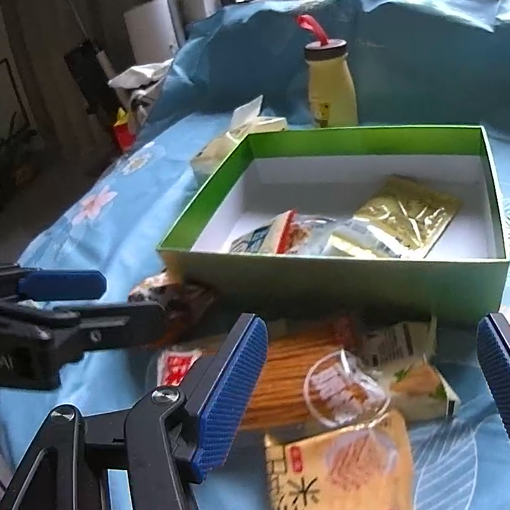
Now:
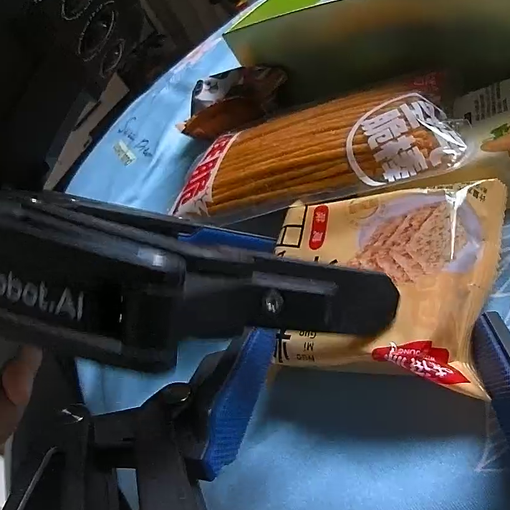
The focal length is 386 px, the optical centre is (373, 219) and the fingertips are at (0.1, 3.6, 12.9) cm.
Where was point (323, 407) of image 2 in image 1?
out of view
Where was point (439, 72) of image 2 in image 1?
[349, 319]
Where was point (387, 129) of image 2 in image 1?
[331, 385]
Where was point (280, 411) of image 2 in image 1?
out of view
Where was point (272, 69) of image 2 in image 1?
[204, 290]
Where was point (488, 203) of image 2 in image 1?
[394, 427]
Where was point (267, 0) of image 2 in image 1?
[185, 213]
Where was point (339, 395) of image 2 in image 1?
out of view
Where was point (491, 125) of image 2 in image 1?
[393, 368]
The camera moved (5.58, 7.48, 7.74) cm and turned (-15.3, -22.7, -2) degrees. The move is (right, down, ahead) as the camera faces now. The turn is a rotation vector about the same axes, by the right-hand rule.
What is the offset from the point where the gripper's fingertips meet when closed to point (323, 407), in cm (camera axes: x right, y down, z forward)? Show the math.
Match in image 1: out of view, so can't triangulate
Depth ≈ 11.7 cm
Right of the camera ≈ -1.7 cm
Down from the camera ≈ 6.3 cm
From the fingertips = (right, down, depth) - fingertips = (-1.7, 6.3, 11.7) - (0.1, 3.6, 12.9) = (-1.8, 2.7, -1.2) cm
Between the fingers? no
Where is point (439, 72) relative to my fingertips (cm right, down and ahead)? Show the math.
Match in image 1: (349, 319)
Lens distortion: too large to triangulate
Depth ≈ 18.2 cm
Right of the camera ≈ 3.3 cm
Down from the camera ≈ -7.4 cm
From the fingertips = (right, down, depth) - fingertips = (3.3, -7.4, 18.2) - (0.1, 3.6, 12.9) = (3.2, -11.0, 5.3) cm
Between the fingers? no
